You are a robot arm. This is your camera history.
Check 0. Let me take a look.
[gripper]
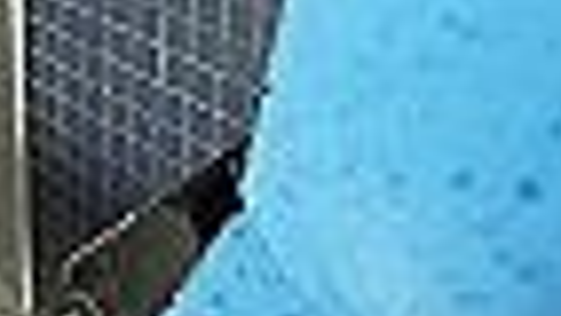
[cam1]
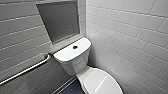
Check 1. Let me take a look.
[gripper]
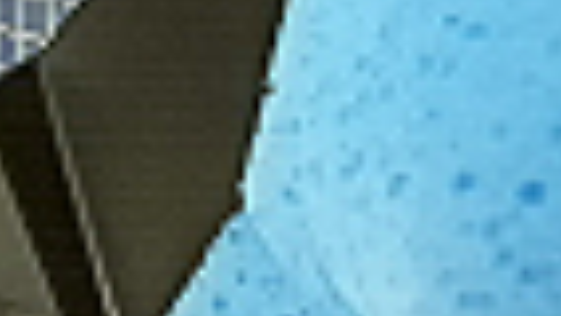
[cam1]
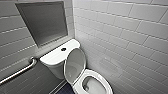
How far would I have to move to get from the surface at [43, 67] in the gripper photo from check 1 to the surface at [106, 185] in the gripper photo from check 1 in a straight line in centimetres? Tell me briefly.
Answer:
Close to 11.3cm.
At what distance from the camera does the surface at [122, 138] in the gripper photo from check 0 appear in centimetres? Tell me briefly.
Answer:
105.2cm from the camera.
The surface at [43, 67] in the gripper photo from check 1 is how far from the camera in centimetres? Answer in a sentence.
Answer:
It's 48.6cm away.
